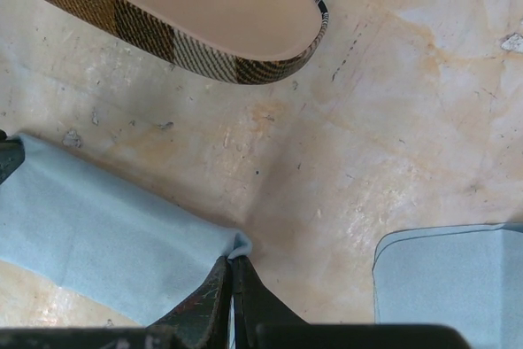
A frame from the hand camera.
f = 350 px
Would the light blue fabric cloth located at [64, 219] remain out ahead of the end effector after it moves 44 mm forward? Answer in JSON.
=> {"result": false}
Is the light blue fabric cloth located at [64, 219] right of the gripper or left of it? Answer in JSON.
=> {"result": "left"}
